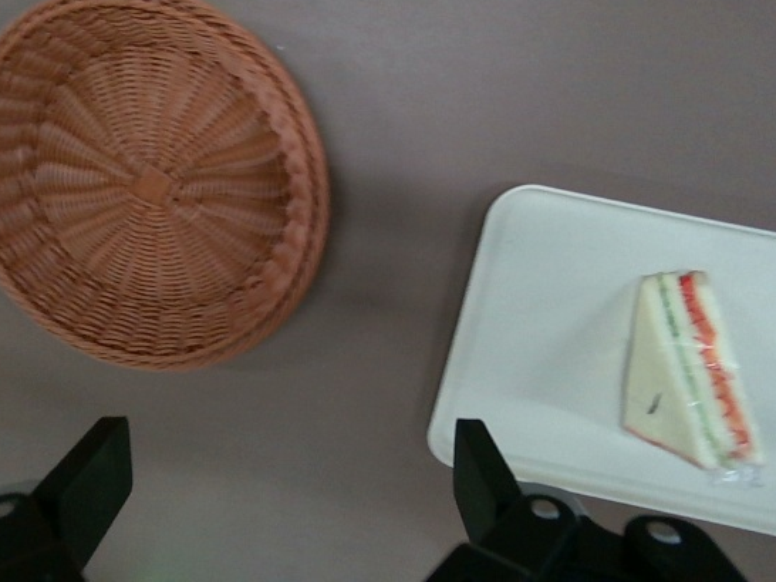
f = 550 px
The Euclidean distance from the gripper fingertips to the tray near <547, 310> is 13.9 inches.
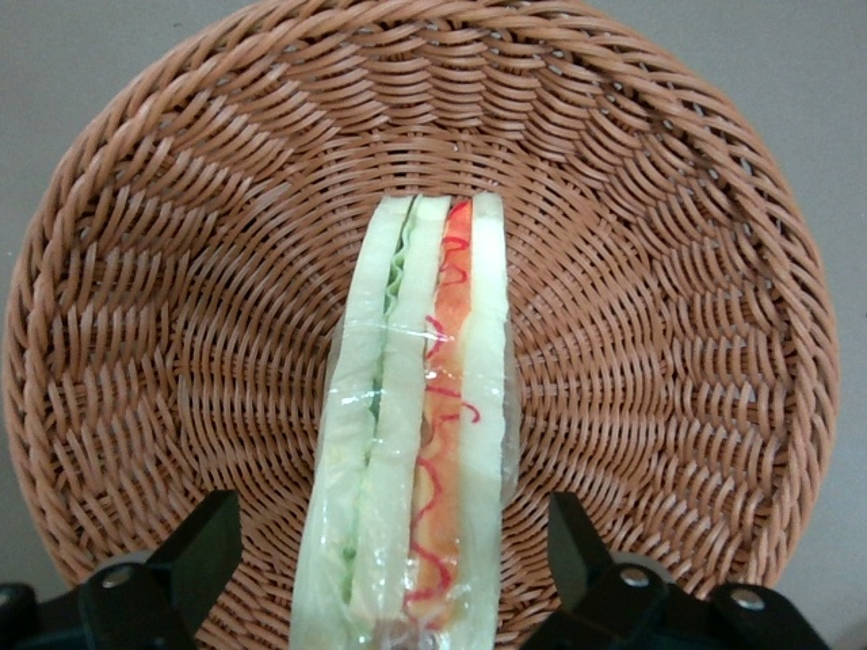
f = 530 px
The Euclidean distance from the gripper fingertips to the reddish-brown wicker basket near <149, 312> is 5.1 inches.
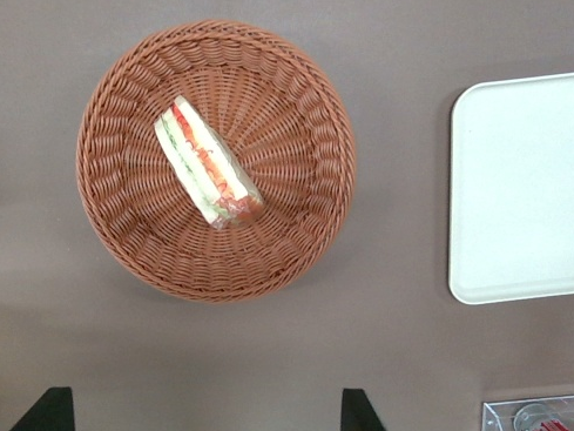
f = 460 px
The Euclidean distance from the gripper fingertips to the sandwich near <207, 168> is 11.7 inches.
